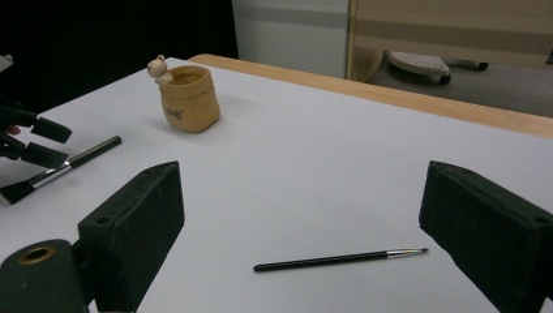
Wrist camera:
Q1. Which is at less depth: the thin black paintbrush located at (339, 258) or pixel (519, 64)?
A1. The thin black paintbrush located at (339, 258)

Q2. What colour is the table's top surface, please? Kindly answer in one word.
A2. White

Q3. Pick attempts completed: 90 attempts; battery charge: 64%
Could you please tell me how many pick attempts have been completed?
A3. 90 attempts

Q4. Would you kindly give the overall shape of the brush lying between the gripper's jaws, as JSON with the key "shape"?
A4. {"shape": "long and thin"}

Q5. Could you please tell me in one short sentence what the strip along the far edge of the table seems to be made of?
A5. It seems to be made of wood.

